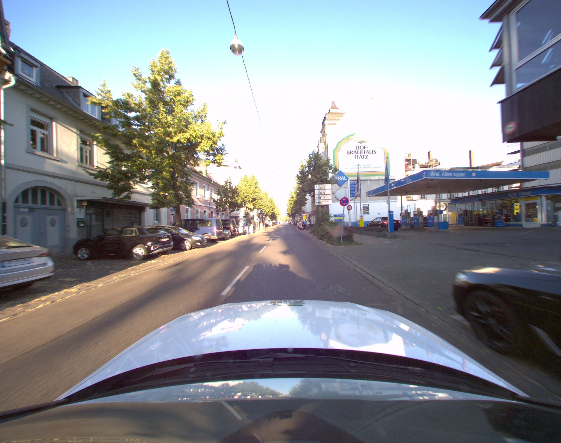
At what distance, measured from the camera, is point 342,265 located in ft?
23.7

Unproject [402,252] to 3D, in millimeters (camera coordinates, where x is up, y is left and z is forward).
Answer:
(-1291, -5085, 8695)

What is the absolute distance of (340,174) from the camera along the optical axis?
24709 millimetres

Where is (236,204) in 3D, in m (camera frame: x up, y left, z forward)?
(2.24, 5.92, 28.59)

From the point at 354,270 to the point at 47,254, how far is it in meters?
8.12

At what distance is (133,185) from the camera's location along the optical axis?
41.7 ft

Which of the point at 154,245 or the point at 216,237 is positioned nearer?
the point at 154,245

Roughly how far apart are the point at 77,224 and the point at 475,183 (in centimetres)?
2976

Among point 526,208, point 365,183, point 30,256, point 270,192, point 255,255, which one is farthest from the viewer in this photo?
point 270,192

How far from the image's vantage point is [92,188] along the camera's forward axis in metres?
13.7

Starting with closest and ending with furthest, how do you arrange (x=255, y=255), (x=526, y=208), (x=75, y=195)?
(x=255, y=255)
(x=75, y=195)
(x=526, y=208)

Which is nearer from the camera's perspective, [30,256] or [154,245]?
[30,256]

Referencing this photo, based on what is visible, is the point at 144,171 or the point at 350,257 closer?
the point at 350,257

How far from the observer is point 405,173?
35019 millimetres

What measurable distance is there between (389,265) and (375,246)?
4303mm

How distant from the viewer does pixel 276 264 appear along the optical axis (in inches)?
291

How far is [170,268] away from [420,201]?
39.0m

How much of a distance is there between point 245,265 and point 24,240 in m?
5.58

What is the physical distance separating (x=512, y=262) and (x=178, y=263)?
9.33m

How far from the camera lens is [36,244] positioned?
5.31 m

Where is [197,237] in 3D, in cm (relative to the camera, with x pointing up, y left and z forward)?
(-98, 497, 1285)

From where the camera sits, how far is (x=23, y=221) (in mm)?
10467

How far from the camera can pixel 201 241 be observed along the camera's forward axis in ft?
42.9
